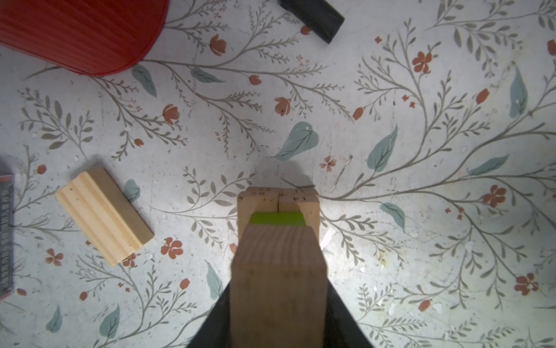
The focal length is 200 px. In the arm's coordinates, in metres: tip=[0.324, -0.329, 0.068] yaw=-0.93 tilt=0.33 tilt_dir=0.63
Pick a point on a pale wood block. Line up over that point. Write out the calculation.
Pale wood block: pixel (91, 198)
Spot straight below the gripper: (276, 235)
Offset right in the image ≈ -0.124 m
Offset up in the image ≈ 0.030 m
Image right, in the arm's axes = (cos(yaw), sin(yaw)) = (cos(-0.93), sin(-0.93)) = (0.598, -0.802)
Image up, in the arm's axes = (-sin(yaw), cos(yaw)) = (0.802, 0.598)
Move = offset right * image right + offset up * image up = -0.124 * (0.598, -0.802) + 0.030 * (0.802, 0.598) = (-0.050, 0.117) m
Goal = tip + move = (0.324, -0.329) + (-0.050, 0.117) = (0.274, -0.212) m
Distance to move = sqrt((-0.050)^2 + 0.117^2) = 0.127 m
Lined up before moving (within 0.02 m)? 0.127 >= 0.02, so no
